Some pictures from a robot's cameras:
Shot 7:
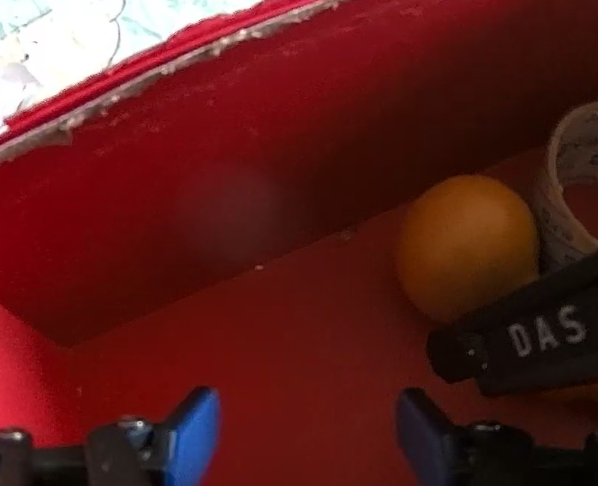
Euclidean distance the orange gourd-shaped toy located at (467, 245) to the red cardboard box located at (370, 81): 6.2 cm
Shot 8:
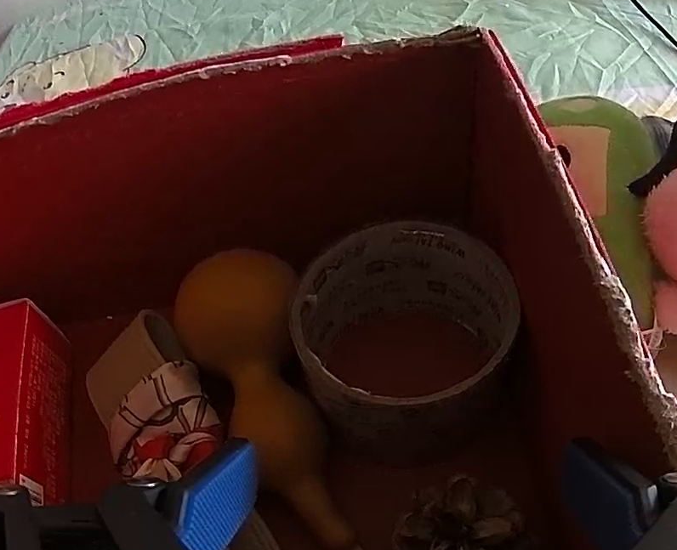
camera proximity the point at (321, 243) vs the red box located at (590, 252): The red box located at (590, 252)
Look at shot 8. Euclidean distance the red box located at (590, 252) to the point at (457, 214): 12.1 cm
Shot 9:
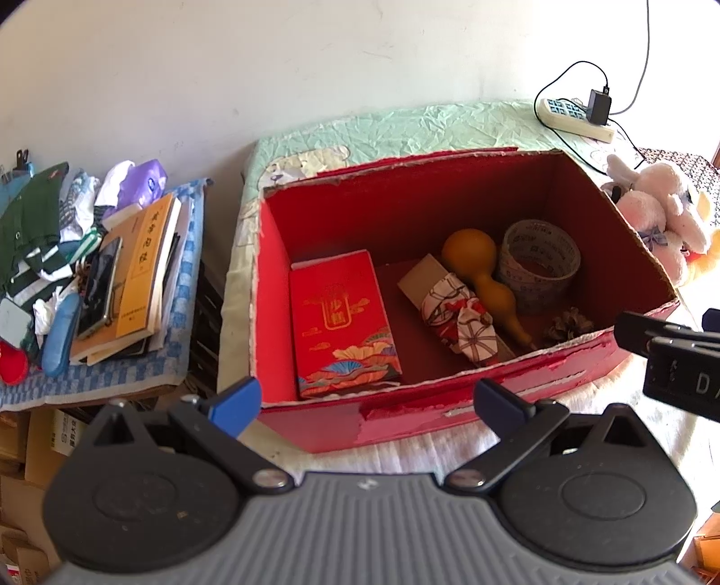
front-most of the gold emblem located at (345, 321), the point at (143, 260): The gold emblem located at (345, 321)
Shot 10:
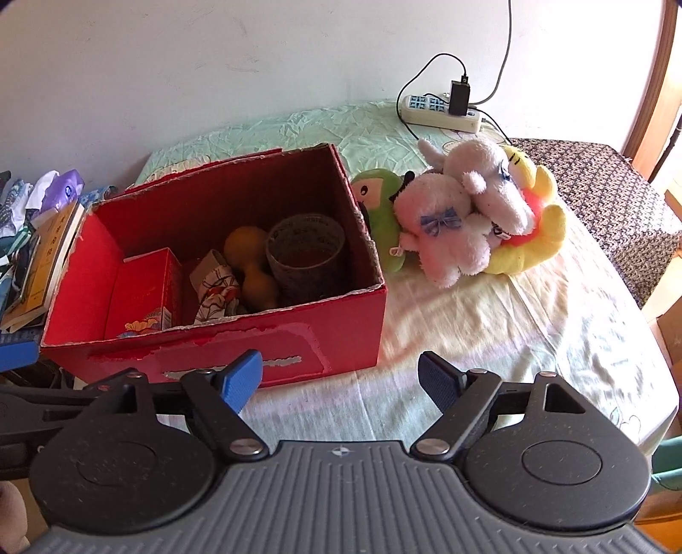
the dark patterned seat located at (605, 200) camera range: 58.6 cm
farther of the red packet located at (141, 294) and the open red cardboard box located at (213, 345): The red packet
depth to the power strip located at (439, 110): 51.6 cm
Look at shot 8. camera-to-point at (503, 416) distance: 22.1 cm
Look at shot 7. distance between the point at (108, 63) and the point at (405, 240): 22.5 cm
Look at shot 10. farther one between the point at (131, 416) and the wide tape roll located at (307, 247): The wide tape roll located at (307, 247)
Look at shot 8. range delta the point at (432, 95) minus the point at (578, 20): -18.4 cm
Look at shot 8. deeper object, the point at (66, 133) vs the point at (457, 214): The point at (457, 214)
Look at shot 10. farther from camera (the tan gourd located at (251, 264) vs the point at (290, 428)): The tan gourd located at (251, 264)
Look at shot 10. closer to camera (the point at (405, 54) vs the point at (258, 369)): The point at (258, 369)
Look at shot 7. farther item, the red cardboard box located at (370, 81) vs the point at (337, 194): The point at (337, 194)
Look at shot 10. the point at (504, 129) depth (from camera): 70.9 cm
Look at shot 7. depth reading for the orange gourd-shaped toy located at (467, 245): 17.8 cm
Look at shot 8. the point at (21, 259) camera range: 24.3 cm
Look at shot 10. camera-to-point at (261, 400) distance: 25.4 cm
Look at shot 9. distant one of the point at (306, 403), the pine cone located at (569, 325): The pine cone located at (569, 325)
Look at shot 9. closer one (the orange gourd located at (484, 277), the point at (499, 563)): The point at (499, 563)
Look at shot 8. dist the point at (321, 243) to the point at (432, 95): 7.9 cm
